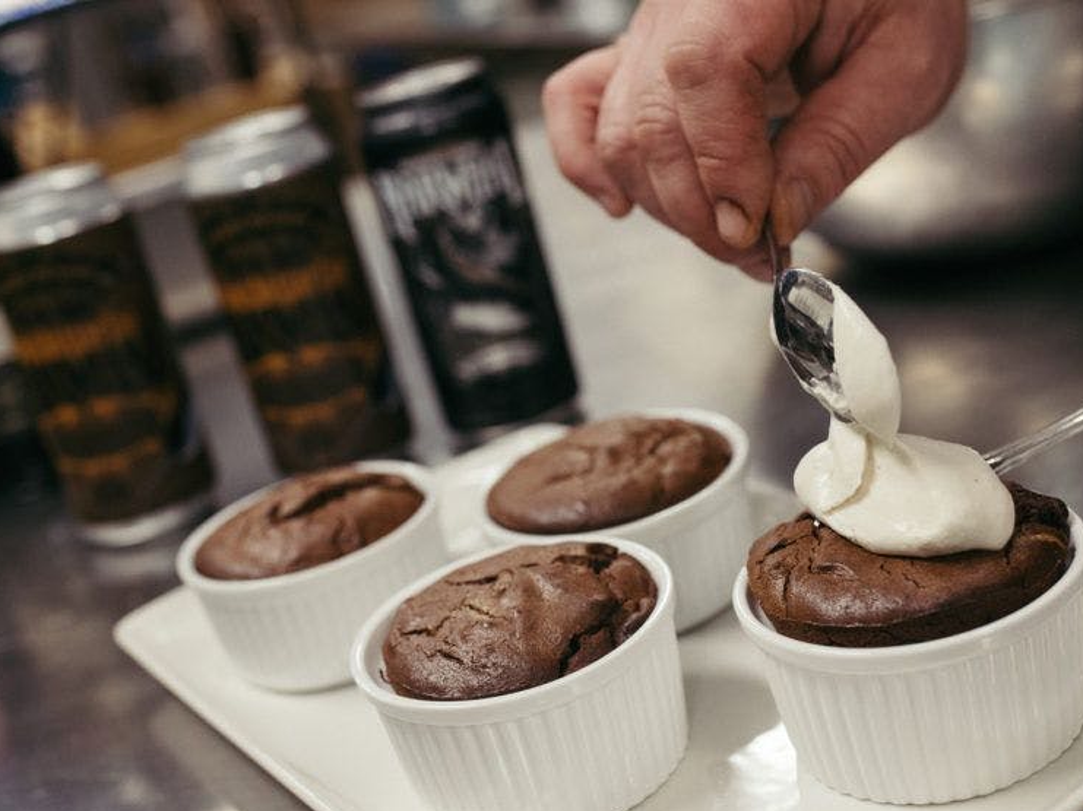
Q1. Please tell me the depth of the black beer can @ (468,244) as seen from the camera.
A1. 85 centimetres

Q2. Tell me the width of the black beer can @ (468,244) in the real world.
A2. 6 centimetres

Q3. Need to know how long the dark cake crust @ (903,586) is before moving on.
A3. 8 centimetres

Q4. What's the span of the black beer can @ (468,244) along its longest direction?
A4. 15 centimetres

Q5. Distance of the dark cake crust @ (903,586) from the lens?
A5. 57 centimetres

